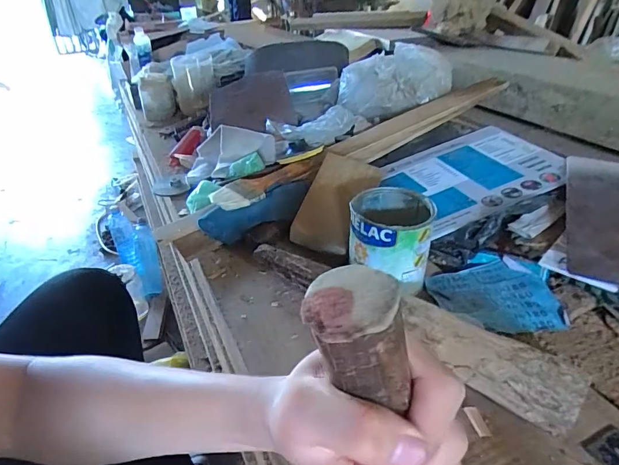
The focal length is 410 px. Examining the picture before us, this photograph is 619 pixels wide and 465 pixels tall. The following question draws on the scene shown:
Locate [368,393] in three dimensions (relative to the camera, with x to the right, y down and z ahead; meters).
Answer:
(0.022, 0.061, 0.158)

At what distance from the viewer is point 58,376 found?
294 millimetres

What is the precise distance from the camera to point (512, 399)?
389 millimetres

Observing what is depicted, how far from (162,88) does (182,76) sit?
4.10 inches

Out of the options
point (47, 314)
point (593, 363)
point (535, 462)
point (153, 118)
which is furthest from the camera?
point (153, 118)

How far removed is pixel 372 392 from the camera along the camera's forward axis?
15.8cm

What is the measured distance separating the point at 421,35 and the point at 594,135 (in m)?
0.80

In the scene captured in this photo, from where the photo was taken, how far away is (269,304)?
1.703 ft

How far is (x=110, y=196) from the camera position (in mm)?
2151

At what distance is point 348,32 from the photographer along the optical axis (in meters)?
1.81

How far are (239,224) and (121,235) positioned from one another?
114.6 cm

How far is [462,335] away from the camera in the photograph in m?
0.42

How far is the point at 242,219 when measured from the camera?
62.2 cm

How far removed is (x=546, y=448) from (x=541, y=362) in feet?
0.23

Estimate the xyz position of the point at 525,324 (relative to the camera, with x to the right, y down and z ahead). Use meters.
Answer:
(0.247, 0.107, 0.498)

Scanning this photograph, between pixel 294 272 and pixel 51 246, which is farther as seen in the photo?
pixel 51 246

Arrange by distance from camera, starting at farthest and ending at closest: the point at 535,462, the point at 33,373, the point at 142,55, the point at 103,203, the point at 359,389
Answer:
1. the point at 103,203
2. the point at 142,55
3. the point at 535,462
4. the point at 33,373
5. the point at 359,389

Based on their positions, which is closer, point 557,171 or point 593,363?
point 593,363

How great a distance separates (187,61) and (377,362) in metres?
1.24

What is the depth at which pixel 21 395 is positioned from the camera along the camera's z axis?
281mm

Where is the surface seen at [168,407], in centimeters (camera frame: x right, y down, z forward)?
(-9.0, 11.1, 25.2)

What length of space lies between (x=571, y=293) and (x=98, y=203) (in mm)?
2201
